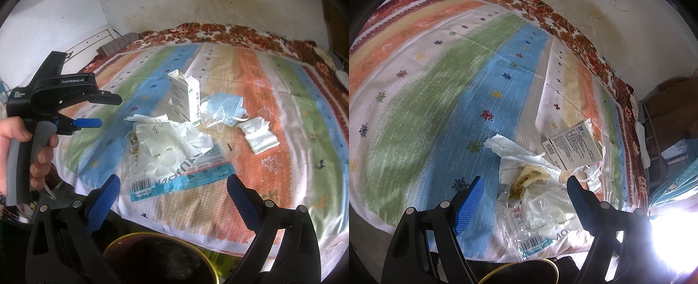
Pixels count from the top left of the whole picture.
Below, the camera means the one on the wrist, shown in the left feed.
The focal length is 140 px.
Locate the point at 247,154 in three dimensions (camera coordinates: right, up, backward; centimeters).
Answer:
(13.4, -2.3, -22.5)

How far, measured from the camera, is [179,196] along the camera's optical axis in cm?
20.1

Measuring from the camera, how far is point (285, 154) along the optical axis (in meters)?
0.205

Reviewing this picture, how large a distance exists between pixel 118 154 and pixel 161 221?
0.517 feet

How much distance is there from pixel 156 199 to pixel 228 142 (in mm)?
164

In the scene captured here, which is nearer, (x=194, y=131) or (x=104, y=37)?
(x=194, y=131)

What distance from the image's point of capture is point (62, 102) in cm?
13.5

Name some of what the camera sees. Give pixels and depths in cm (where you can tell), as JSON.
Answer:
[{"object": "white carton", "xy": [185, 97], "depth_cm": 22.9}, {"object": "small clear bag", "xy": [259, 136]}, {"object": "blue barcode packet", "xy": [185, 178], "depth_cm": 21.1}, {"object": "blue face mask", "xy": [224, 108], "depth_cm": 28.0}, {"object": "striped bedspread", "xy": [286, 136], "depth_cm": 22.8}]

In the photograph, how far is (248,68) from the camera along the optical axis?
0.411 metres

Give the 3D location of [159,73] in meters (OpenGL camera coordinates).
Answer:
(-0.057, 0.260, -0.476)

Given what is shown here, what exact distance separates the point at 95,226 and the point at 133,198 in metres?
0.147

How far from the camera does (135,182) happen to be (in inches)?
8.74

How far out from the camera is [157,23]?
2.975 ft

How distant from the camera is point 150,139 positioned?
214mm

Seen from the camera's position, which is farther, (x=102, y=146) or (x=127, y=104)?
(x=127, y=104)

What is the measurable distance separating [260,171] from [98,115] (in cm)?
45.1

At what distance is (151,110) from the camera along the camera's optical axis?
0.343 metres

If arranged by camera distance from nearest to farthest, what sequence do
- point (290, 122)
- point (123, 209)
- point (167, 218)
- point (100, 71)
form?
point (167, 218) → point (123, 209) → point (290, 122) → point (100, 71)
